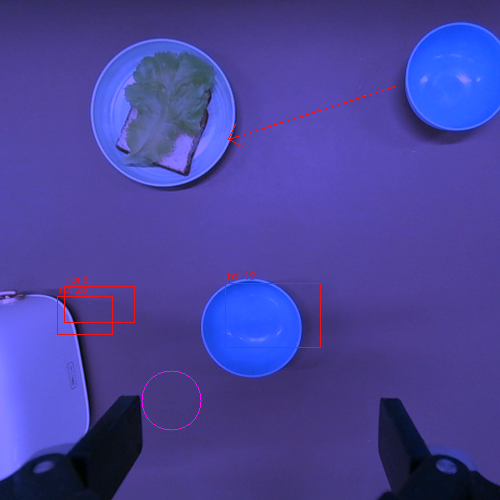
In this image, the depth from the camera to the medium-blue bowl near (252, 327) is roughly 57.9 centimetres.
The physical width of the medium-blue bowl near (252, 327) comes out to 13.7 centimetres.
